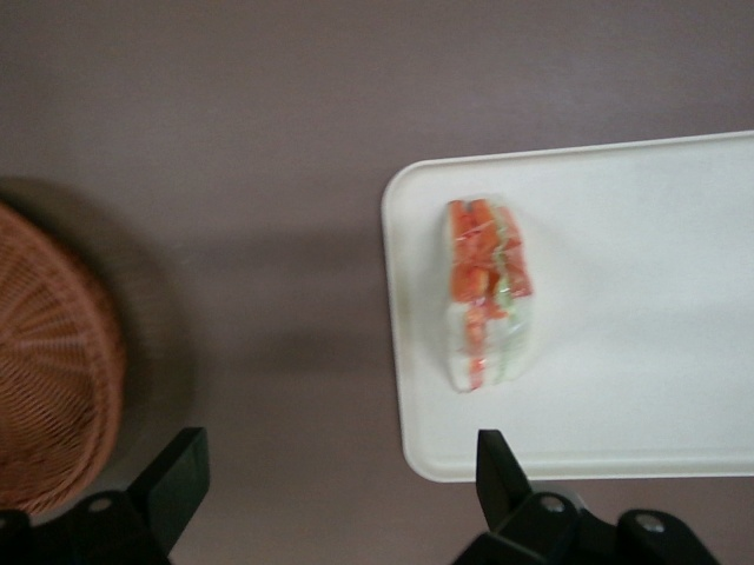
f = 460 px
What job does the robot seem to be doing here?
It seems to be moving a wrapped food item between a white tray and a wicker basket.
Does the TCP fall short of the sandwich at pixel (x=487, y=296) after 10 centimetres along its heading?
Yes
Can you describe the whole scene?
A white rectangular tray with rounded corners sits on a plain grey-brown surface, with a wrapped item in red, white and green lying on it. Part of a round, reddish-brown woven basket shows at the left edge. Two black gripper fingers reach in from the bottom of the view.
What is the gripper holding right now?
Nothing, it looks empty.
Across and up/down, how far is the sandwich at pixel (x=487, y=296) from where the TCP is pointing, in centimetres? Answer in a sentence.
Translate 9.1 centimetres right and 1.8 centimetres up.
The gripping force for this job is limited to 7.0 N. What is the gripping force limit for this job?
The gripping force limit is 7.0 N.
